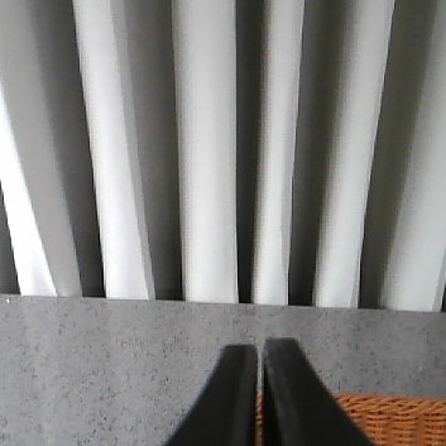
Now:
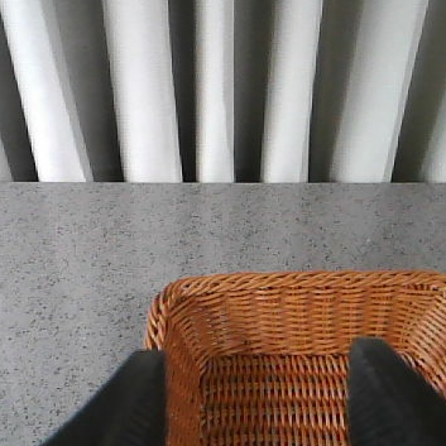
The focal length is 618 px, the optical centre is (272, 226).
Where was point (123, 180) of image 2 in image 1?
[183, 299]
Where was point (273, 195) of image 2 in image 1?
[325, 318]
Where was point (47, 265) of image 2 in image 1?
[110, 378]
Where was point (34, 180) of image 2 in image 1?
[102, 296]
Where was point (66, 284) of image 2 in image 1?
[126, 397]
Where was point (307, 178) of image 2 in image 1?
[358, 304]
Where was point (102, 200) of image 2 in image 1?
[163, 317]
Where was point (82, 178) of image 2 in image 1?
[146, 296]
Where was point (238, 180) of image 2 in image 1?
[291, 303]
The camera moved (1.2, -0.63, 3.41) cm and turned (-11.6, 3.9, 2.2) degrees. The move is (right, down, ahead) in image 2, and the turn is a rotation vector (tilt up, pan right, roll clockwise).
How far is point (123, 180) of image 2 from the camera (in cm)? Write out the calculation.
Same point in image 1: (183, 299)
Lens distortion: small
With the camera's turn undone = (183, 299) rotated by (11.6, -3.9, -2.2) degrees = (140, 178)
Disparity in x = 140 - 123 = 17 px
Pixels from centre = 140 - 272 = -132 px
Depth = (focal length * move right - pixels from centre * move ahead) / disparity = (618 * 1.2 - (-132) * 3.41) / 17 = (741.6 - (-450.12)) / 17 = 1191.72 / 17 = 70.1 cm
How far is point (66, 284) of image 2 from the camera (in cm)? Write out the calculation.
Same point in image 1: (126, 397)
Lens distortion: small
With the camera's turn undone = (126, 397) rotated by (11.6, -3.9, -2.2) degrees = (91, 276)
Disparity in x = 91 - 66 = 25 px
Pixels from centre = 91 - 272 = -181 px
Depth = (focal length * move right - pixels from centre * move ahead) / disparity = (618 * 1.2 - (-181) * 3.41) / 25 = (741.6 - (-617.21)) / 25 = 1358.81 / 25 = 54.4 cm
